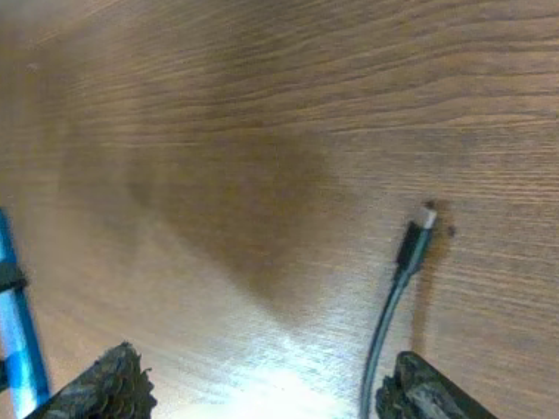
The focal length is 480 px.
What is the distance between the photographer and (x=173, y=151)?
1.015 ft

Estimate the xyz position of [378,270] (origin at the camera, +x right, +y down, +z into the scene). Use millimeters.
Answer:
(42, 26, 208)

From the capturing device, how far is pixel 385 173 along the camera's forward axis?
20.0cm

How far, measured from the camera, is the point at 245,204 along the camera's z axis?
265 mm

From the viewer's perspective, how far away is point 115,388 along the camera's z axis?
0.080 metres

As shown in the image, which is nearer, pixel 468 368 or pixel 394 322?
pixel 468 368

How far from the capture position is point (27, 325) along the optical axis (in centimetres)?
24.9

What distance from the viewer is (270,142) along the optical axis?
24.5 centimetres

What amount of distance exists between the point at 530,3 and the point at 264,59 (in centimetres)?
12.5

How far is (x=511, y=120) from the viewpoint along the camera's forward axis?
16.2 centimetres

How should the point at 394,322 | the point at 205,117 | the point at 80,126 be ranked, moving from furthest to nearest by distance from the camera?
the point at 80,126 → the point at 205,117 → the point at 394,322

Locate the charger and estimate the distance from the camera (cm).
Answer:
(409, 248), 18.9 cm

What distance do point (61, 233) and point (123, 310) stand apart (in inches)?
5.18

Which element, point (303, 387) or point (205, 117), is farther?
point (205, 117)

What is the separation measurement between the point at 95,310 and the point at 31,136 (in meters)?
0.204

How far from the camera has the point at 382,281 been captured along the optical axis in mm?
208

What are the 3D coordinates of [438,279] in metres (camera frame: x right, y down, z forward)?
(0.062, 0.027, 0.189)

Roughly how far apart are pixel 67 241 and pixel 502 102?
41.4 cm
